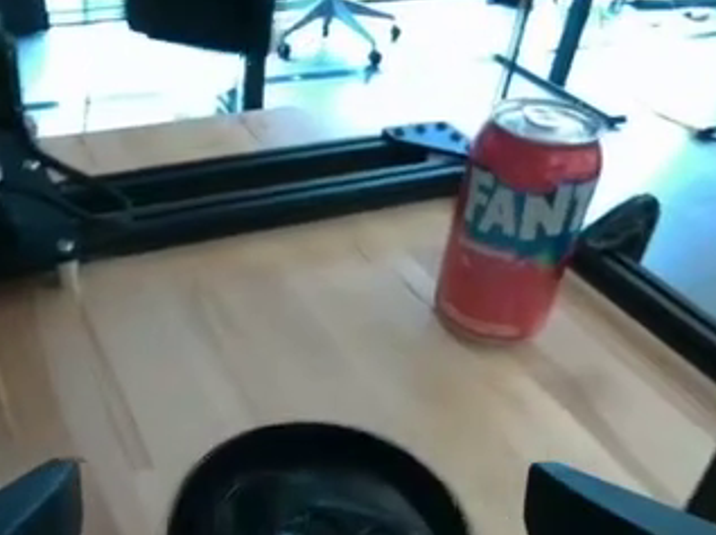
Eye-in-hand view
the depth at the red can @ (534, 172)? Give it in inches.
~13.6 in
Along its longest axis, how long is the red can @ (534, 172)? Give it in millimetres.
~127 mm
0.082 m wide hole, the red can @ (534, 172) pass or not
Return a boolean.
true
